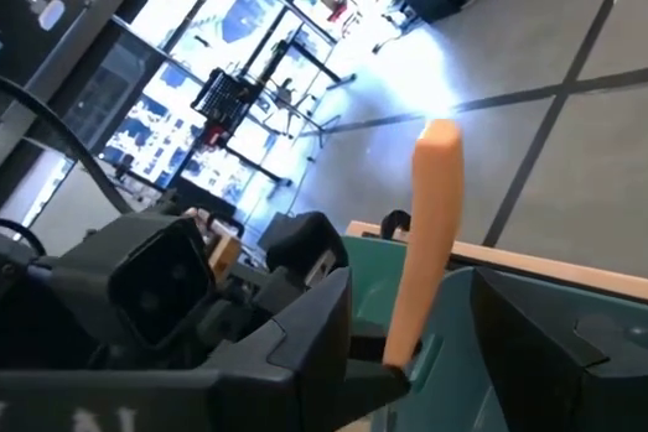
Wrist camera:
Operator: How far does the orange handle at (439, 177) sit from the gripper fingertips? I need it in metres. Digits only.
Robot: 0.031
